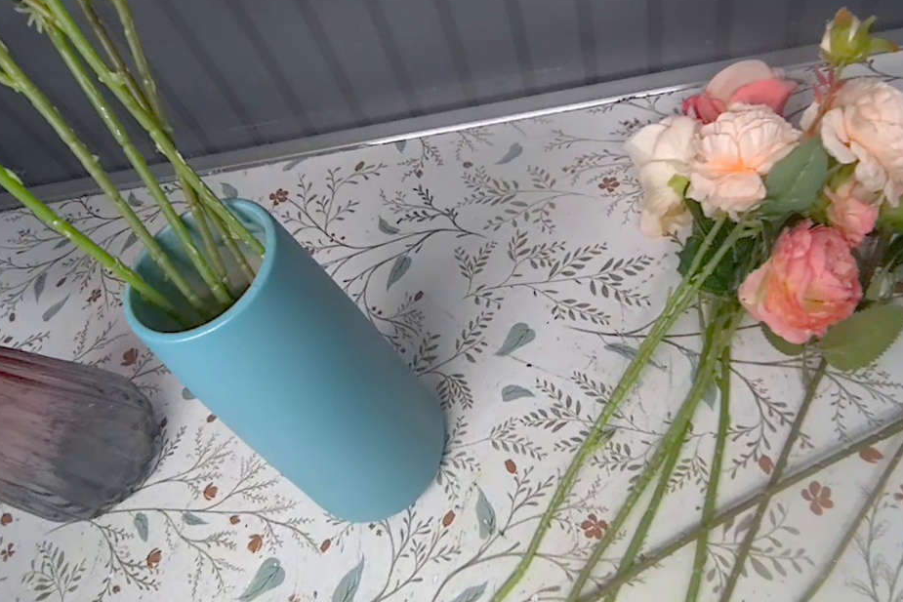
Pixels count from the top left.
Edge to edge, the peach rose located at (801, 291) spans 2.2 inches.
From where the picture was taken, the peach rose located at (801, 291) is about 15.0 inches away.
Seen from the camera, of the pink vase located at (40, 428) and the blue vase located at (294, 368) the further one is the pink vase.
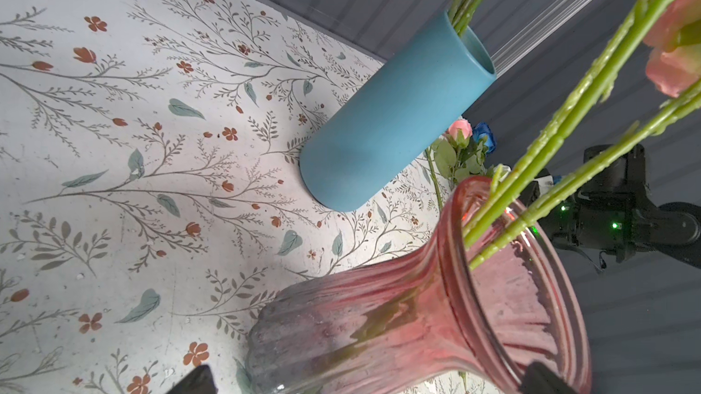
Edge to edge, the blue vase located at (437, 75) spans 3.2 inches.
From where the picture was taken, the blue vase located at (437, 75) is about 9.9 inches away.
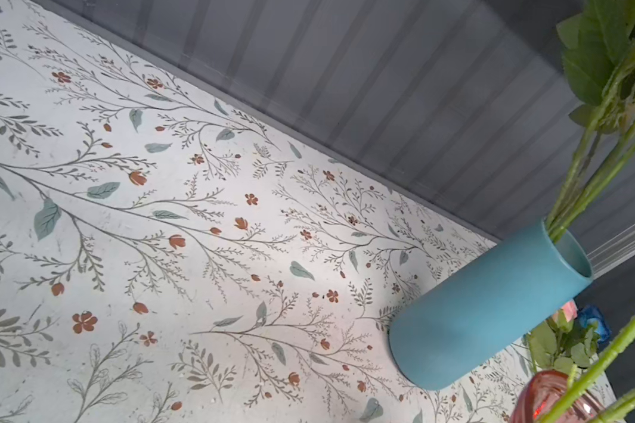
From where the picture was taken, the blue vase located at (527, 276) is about 14.0 inches away.
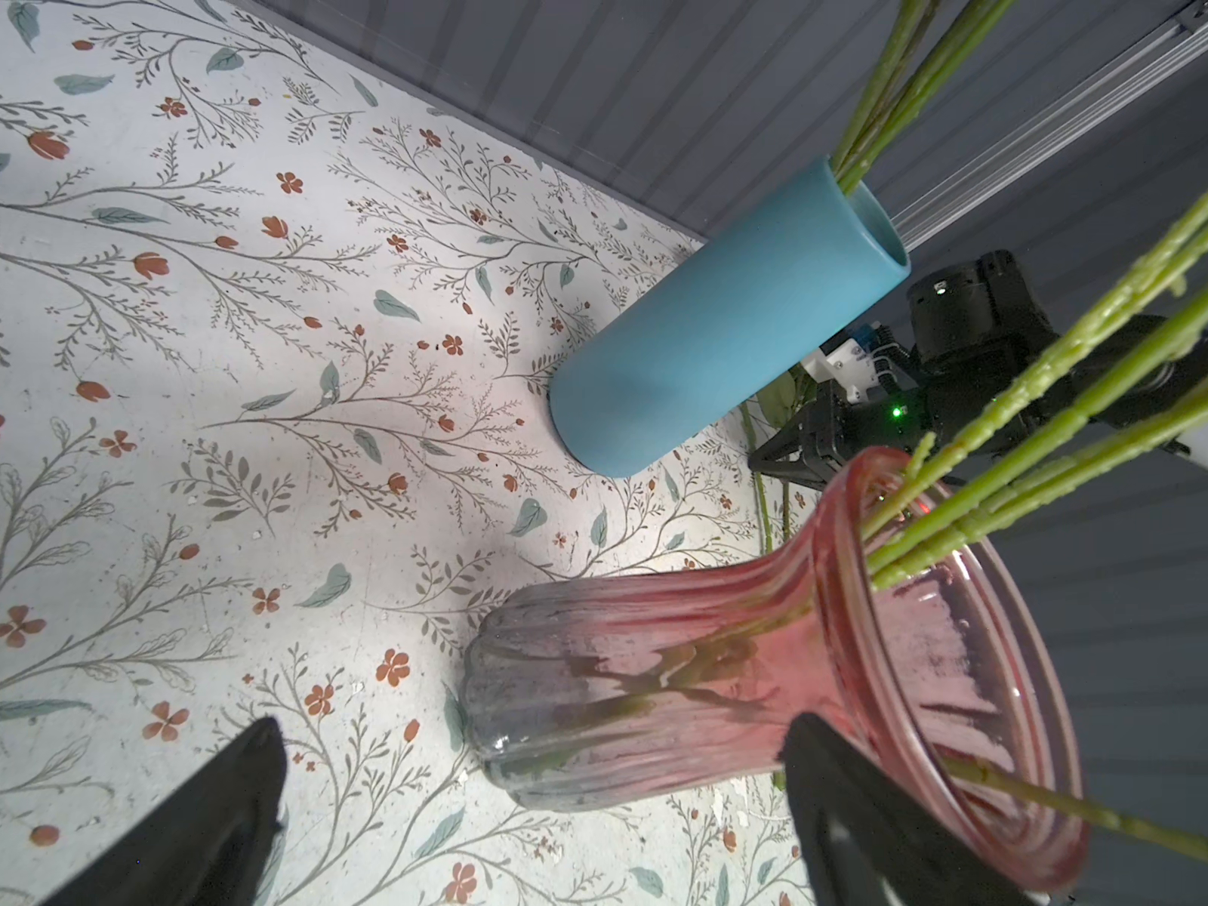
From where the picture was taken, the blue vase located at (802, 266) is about 9.5 inches away.
